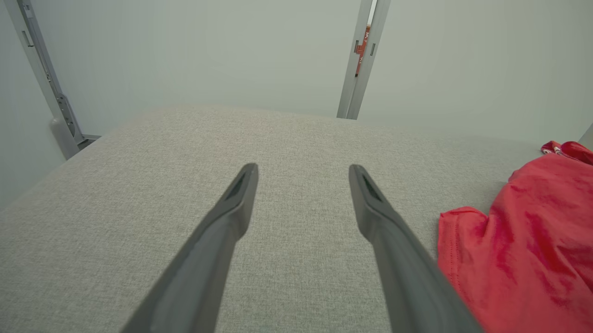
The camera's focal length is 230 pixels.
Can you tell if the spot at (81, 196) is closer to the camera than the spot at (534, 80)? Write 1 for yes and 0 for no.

1

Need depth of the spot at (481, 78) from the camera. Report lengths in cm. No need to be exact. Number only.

73

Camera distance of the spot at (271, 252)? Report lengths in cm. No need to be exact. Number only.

20

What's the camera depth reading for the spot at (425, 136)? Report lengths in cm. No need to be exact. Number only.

45

